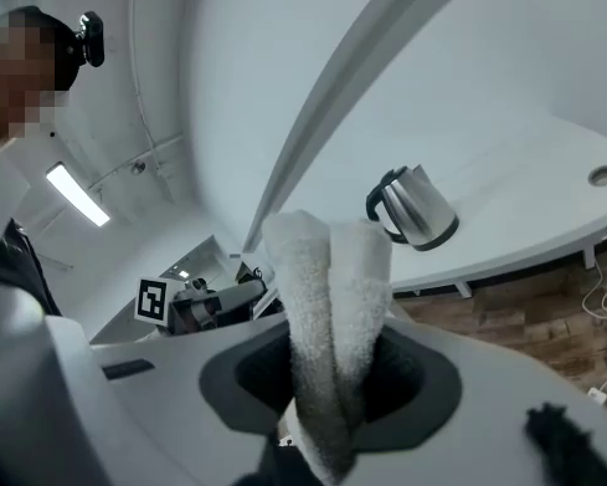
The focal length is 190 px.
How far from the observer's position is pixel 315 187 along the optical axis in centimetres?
128.2

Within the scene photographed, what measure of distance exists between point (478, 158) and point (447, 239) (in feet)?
1.601

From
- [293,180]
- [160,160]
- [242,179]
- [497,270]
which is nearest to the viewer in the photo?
[497,270]

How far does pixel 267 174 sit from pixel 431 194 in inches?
46.10

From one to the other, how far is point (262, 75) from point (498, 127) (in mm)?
1137

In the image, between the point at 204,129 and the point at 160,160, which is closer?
the point at 204,129

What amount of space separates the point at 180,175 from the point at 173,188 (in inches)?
12.23

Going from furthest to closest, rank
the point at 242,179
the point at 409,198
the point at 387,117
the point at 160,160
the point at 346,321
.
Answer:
the point at 160,160
the point at 242,179
the point at 387,117
the point at 409,198
the point at 346,321

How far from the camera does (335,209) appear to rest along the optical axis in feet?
4.283

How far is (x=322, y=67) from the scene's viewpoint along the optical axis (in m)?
0.560

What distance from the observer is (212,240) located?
3.730 metres

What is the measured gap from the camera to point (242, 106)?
3.368 ft

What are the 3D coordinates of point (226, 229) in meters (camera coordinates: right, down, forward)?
(-1.356, -0.218, 3.245)

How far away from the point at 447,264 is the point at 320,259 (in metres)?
0.395

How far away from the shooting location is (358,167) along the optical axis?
3.119ft

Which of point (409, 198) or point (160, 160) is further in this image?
point (160, 160)

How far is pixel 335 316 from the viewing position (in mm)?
85

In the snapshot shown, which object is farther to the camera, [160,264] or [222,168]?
[160,264]

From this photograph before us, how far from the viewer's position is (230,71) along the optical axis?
89.3 cm

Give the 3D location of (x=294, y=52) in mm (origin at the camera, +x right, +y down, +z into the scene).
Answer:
(-71, -818, 580)

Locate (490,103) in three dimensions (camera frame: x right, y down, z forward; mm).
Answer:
(651, -477, 348)

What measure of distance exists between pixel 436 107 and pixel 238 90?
114.6 cm

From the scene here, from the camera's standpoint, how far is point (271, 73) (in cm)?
73.3
